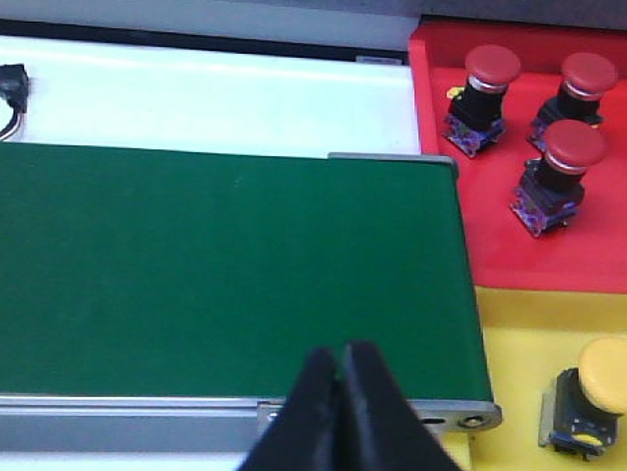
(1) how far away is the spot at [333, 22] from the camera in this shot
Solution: Approx. 527 mm.
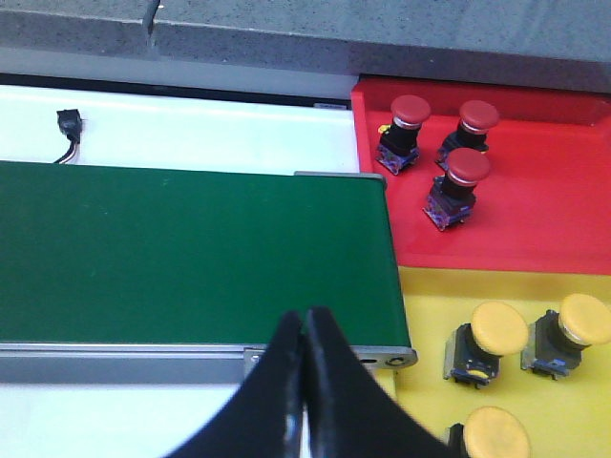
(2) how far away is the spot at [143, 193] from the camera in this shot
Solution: Approx. 367 mm.
